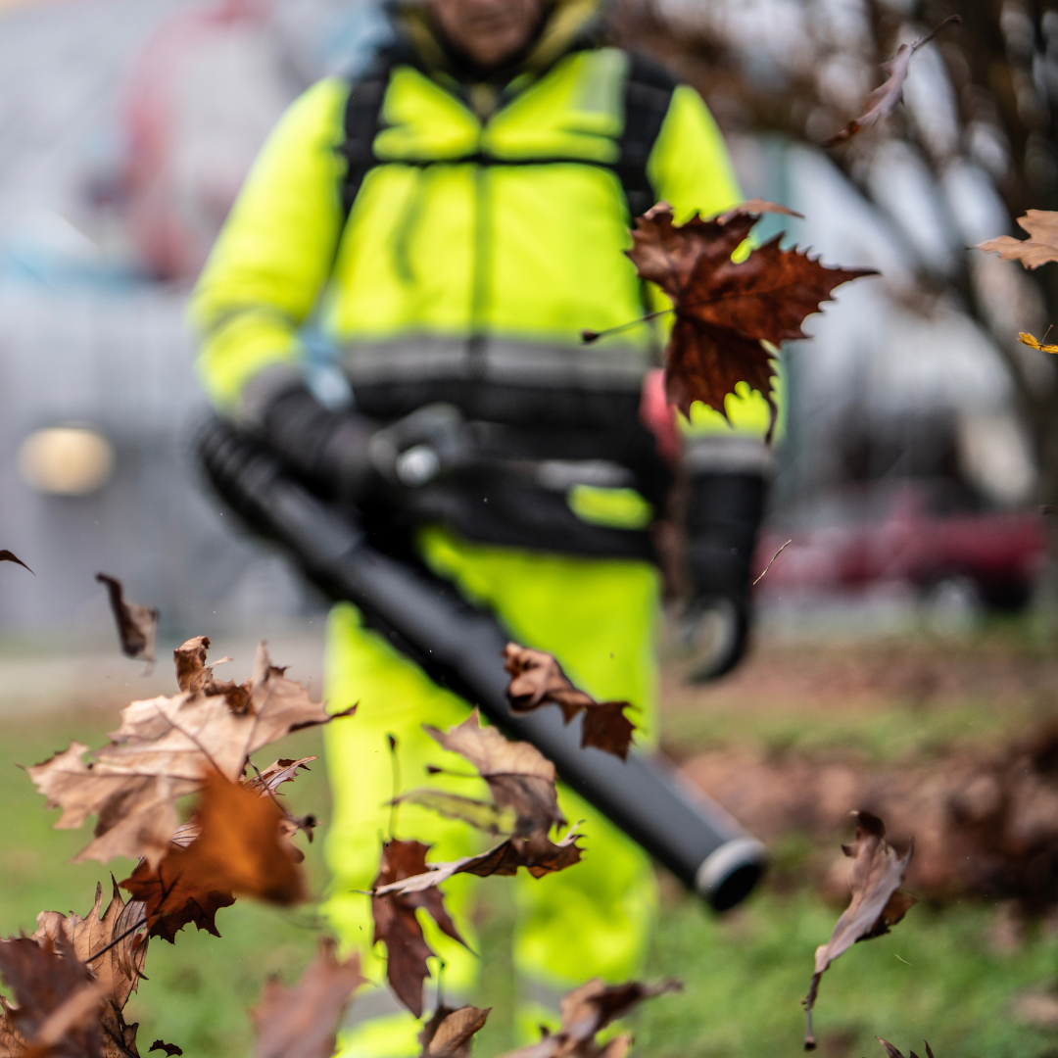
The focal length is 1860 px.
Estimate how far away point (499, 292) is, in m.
2.479
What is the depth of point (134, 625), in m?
1.625
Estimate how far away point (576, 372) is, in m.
2.488
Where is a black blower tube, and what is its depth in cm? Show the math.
Location: (480, 669)
Edge pixels: (197, 440), (751, 885)
Size in the image = √((751 − 197)² + (885 − 440)²) = 711 px
Real size ≈ 79.5 cm
Distance from the camera = focal length × real size / size in the image = 1860 × 79.5 / 711 = 208.0 cm
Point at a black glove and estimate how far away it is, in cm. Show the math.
Location: (364, 446)
Edge pixels: (264, 437), (467, 454)
Size in the image = √((467 − 264)² + (454 − 437)²) = 204 px
Real size ≈ 26.6 cm
Distance from the camera = focal length × real size / size in the image = 1860 × 26.6 / 204 = 242.5 cm
